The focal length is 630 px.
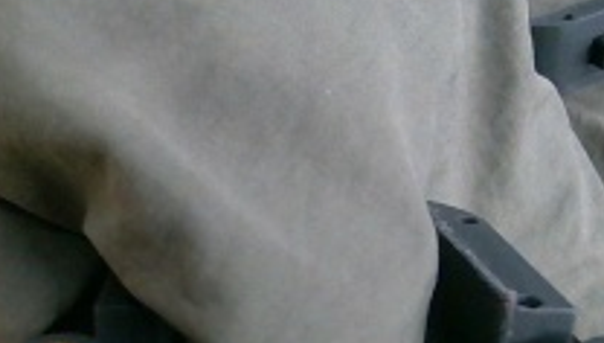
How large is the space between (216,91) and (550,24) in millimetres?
129

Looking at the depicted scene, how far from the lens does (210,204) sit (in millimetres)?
69

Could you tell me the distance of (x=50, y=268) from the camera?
0.080m

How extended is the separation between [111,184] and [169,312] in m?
0.016

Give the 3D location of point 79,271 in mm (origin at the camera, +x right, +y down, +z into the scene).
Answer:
(-30, 13, 81)

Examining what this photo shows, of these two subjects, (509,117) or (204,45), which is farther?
(509,117)

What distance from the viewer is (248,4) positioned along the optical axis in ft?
0.255

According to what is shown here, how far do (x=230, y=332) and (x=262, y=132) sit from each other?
0.077 feet

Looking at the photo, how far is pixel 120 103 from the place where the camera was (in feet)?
0.229

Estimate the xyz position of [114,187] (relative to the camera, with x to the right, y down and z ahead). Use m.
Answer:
(-0.021, 0.002, 0.068)

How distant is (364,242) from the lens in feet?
0.252

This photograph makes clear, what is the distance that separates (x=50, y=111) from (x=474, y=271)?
54 millimetres

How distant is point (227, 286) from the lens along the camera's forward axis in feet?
0.225

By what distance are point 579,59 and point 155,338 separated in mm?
151

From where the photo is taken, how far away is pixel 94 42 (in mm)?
71

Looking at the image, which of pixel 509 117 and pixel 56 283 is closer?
pixel 56 283

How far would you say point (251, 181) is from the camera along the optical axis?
0.073 meters

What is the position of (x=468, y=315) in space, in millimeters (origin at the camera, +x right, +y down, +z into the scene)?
(20, 18, 78)

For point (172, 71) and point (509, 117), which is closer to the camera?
point (172, 71)

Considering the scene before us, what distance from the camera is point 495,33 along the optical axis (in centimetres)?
15.4
